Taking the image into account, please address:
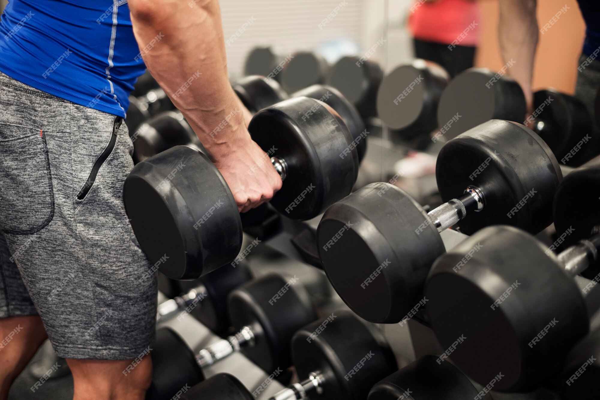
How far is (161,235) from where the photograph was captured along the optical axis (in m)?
0.83

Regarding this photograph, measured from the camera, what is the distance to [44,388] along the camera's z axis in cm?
143

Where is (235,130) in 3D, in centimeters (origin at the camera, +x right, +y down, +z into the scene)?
(-12, -13, 88)

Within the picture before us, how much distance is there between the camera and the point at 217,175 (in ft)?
2.77

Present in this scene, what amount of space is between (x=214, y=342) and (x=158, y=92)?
133cm

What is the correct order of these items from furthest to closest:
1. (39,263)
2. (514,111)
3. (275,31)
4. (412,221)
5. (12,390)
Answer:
(275,31) → (12,390) → (514,111) → (39,263) → (412,221)

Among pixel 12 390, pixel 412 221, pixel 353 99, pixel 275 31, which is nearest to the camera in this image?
pixel 412 221

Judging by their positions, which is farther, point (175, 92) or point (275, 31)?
point (275, 31)

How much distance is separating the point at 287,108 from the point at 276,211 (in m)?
0.37

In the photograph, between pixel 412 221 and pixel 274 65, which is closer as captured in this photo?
pixel 412 221

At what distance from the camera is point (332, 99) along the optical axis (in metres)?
1.18

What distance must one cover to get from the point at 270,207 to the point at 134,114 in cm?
89

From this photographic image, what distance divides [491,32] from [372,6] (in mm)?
1857

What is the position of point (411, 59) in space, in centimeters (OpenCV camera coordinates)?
(59, -75, 249)

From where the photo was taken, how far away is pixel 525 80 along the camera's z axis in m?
1.33

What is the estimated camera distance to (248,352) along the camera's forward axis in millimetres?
1296

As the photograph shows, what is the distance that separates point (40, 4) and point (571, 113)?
128 cm

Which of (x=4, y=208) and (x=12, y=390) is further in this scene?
(x=12, y=390)

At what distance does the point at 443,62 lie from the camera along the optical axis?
7.84 feet

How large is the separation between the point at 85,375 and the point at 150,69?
23.9 inches

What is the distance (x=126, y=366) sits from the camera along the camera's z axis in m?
0.95

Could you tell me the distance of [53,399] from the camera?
1.38m

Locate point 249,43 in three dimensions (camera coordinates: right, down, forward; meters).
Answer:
(-0.40, -1.26, 3.77)
